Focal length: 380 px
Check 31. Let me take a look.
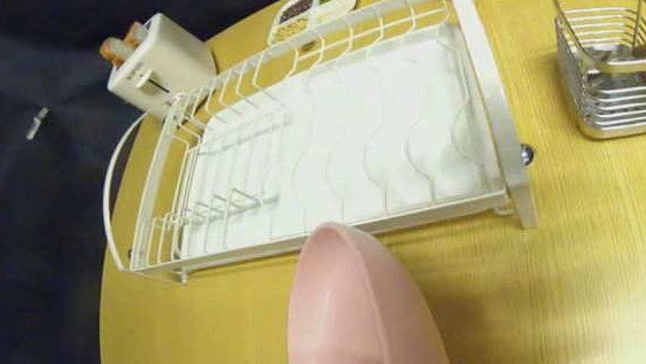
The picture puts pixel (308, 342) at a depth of 0.230 metres.
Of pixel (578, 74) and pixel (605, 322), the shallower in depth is pixel (605, 322).
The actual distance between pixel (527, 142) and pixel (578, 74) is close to 0.080 metres.
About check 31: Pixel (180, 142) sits 0.562 metres from the camera.
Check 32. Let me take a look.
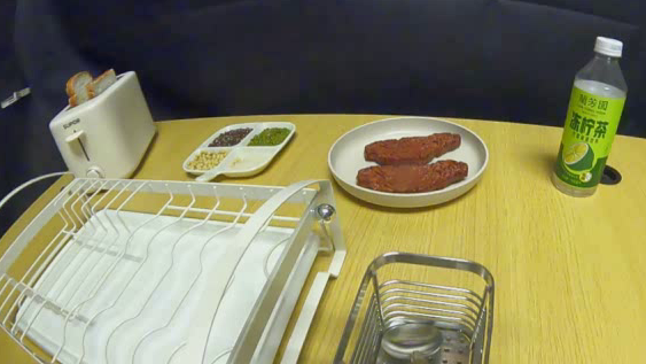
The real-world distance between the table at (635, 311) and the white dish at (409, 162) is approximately 0.322 metres.
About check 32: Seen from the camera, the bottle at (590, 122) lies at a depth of 0.317 metres.
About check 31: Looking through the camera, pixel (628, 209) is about 0.195 metres away.
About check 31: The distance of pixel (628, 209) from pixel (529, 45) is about 0.215 metres.
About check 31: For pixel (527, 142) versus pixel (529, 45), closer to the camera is pixel (527, 142).
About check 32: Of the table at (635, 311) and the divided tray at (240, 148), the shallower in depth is the table.
